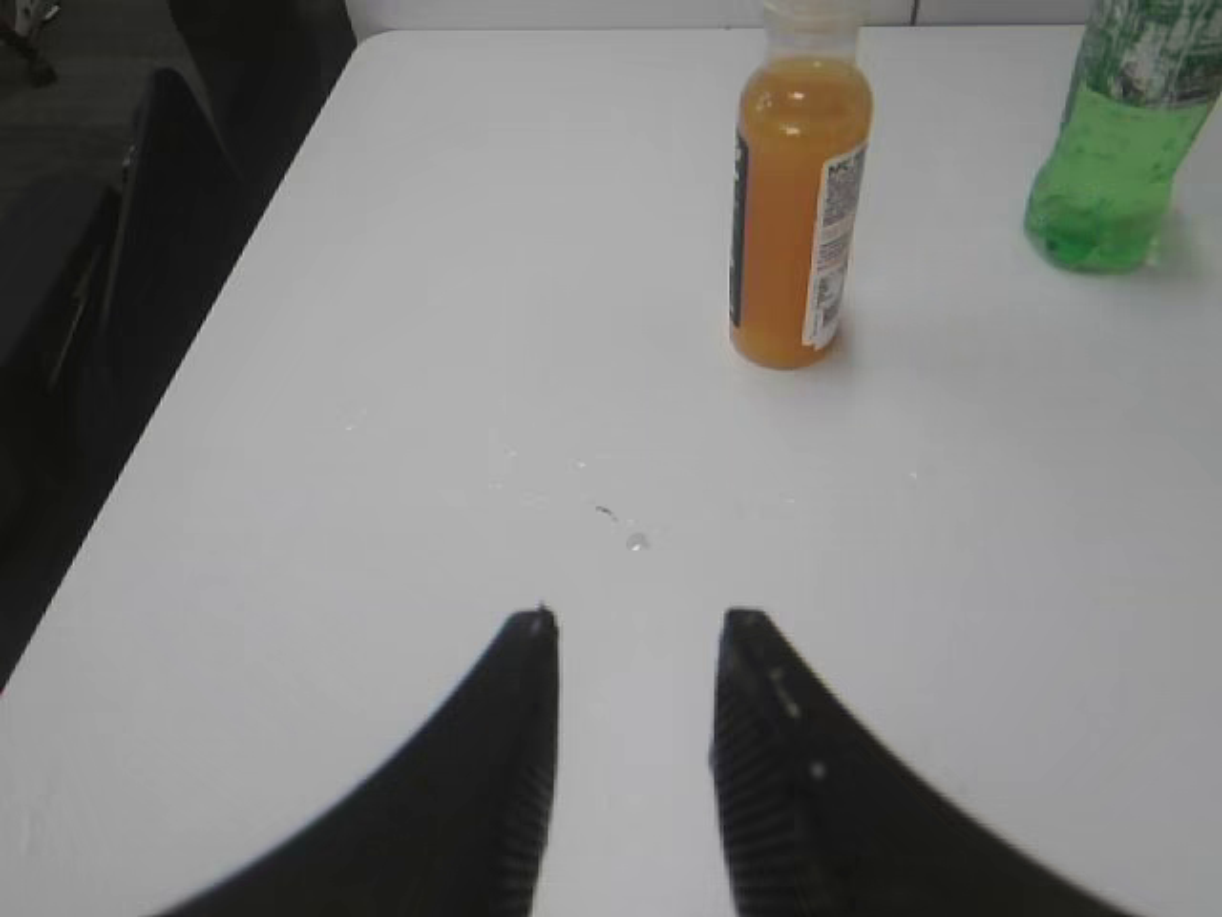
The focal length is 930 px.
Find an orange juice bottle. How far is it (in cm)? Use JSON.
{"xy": [808, 104], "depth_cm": 34.2}
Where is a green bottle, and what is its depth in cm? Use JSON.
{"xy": [1148, 75], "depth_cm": 38.9}
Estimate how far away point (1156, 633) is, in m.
0.36
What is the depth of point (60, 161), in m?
1.73
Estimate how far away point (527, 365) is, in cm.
46.6
